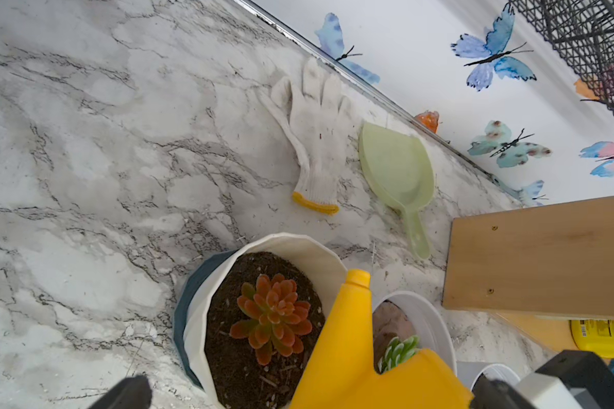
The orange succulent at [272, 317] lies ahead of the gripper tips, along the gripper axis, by 5.4in.
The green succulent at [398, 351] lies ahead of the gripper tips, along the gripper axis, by 6.7in.
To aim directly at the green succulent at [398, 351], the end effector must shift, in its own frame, down.
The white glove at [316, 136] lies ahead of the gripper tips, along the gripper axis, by 15.5in.
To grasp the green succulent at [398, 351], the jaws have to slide right.
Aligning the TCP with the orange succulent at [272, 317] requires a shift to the left.
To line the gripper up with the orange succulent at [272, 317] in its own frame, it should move 1.2in left and 4.3in down.
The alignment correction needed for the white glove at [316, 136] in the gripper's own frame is 0.2in right and 2.1in down.
